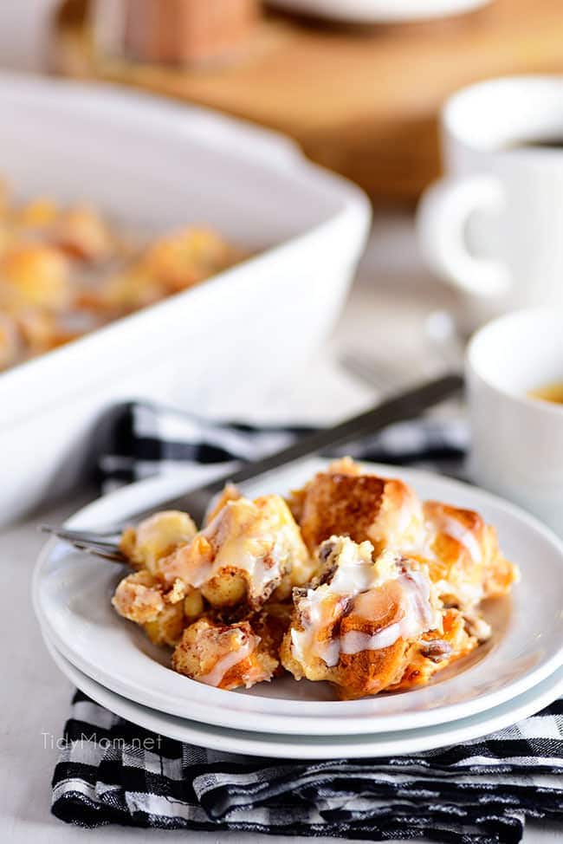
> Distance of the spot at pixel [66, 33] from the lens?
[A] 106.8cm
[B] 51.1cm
A
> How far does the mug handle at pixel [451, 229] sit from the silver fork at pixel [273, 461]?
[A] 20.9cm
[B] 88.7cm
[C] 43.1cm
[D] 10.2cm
A
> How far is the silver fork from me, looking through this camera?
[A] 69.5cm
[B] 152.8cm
A
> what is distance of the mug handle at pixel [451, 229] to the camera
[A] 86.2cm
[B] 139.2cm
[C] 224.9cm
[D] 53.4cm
A
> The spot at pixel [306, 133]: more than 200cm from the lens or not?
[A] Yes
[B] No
B
